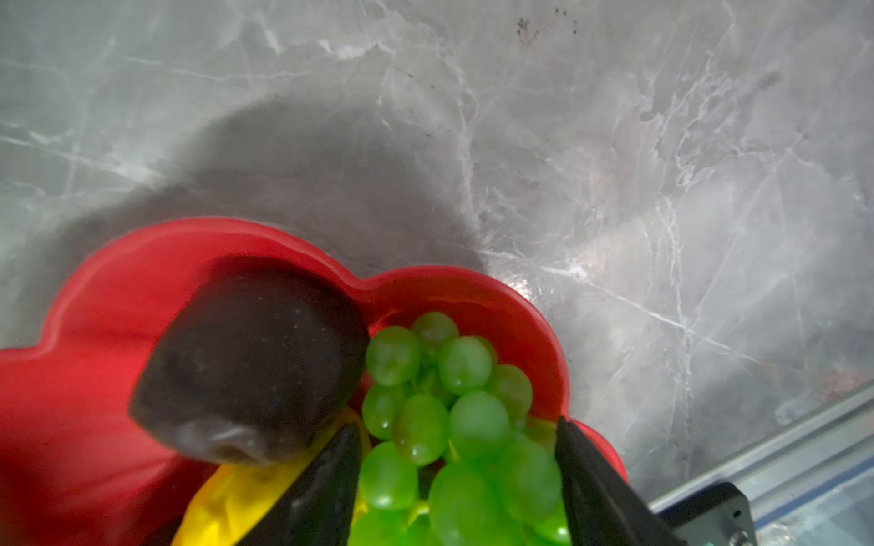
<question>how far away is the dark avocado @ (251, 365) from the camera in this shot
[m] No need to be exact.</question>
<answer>0.08</answer>
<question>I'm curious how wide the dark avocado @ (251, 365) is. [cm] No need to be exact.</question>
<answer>5</answer>
